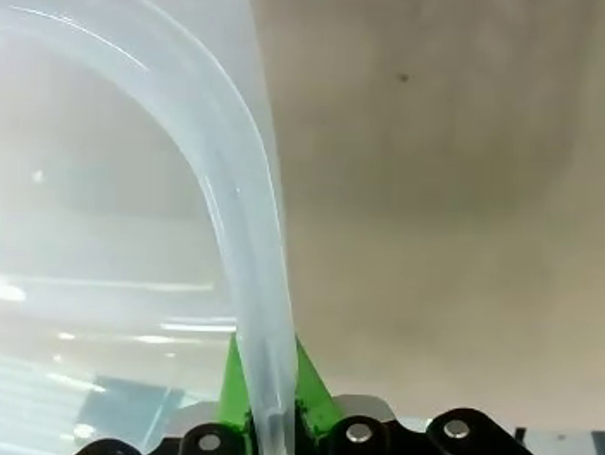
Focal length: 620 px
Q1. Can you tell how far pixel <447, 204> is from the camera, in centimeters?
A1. 20.8 centimeters

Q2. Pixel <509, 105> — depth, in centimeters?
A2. 18.0 centimeters

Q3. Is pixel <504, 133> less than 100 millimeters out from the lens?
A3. No

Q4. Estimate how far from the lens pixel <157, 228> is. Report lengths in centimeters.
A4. 23.3 centimeters

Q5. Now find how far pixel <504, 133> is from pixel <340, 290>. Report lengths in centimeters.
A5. 9.0 centimeters

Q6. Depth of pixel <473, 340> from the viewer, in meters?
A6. 0.250 meters

